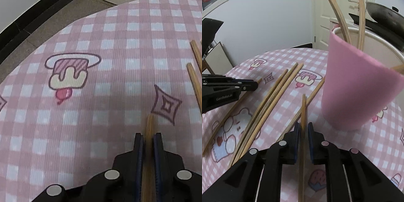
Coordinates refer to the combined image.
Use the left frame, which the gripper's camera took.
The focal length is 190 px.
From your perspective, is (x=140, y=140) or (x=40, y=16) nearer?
(x=140, y=140)

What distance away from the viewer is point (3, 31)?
1196 mm

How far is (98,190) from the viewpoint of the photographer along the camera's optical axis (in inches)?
2.83

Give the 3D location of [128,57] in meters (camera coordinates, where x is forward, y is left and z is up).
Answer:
(0.160, -0.024, 0.038)

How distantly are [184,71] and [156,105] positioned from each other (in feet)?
0.134

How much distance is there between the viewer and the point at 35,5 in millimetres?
1278

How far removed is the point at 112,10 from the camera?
19.4 cm

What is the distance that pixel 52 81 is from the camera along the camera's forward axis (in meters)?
0.163

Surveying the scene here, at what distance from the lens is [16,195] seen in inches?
4.86

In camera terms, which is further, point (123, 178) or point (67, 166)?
point (67, 166)

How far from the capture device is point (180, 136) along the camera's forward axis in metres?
0.122

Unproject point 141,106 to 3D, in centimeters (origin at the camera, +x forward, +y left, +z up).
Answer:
(13.7, -3.0, -0.4)

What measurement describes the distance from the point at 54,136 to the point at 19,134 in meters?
0.034

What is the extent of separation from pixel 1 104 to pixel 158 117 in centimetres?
14.2

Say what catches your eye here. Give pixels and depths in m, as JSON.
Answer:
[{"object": "bamboo chopstick", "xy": [150, 122], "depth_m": 0.129}, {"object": "pink checked tablecloth", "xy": [86, 42], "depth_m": 0.176}]

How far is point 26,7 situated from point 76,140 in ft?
4.750

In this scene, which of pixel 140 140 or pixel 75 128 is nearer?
pixel 140 140

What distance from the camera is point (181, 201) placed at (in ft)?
0.208
